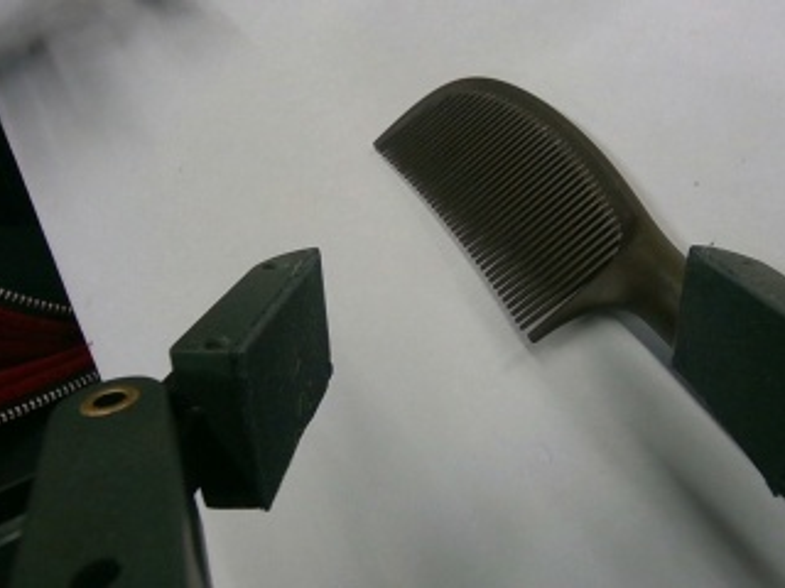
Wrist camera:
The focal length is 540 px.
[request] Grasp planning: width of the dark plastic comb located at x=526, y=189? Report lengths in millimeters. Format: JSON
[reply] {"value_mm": 49}
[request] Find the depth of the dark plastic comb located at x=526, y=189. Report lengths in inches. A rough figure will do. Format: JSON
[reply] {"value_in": 7}
